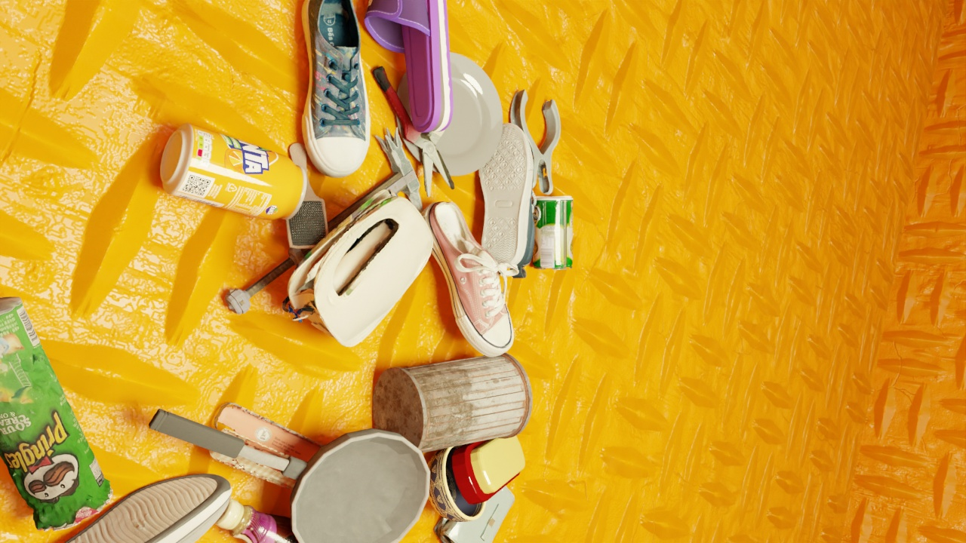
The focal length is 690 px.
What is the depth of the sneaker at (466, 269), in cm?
98.1
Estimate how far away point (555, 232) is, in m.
1.119
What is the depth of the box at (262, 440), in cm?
85.6
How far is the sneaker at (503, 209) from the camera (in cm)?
107.1
